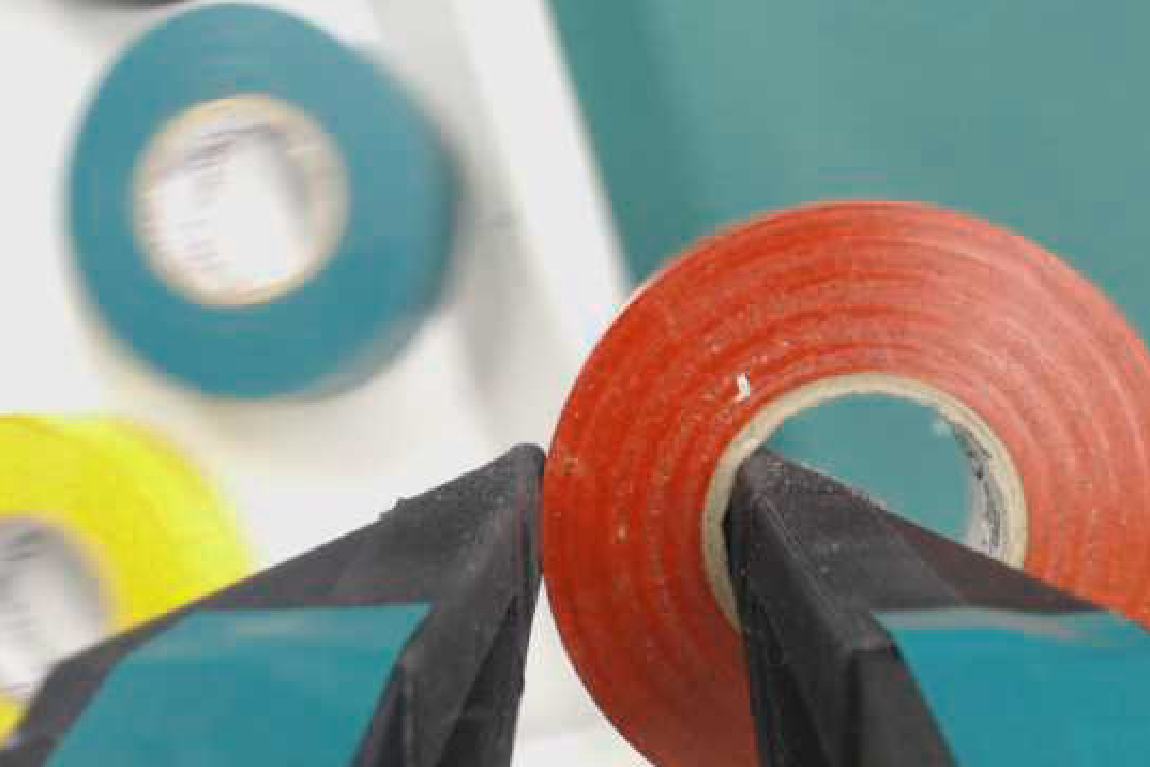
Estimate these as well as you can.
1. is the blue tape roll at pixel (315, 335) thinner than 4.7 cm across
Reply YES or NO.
NO.
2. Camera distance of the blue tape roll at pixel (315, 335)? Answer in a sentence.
It's 23.8 cm away.
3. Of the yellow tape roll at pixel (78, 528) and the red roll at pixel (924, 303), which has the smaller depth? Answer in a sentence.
The red roll is closer.
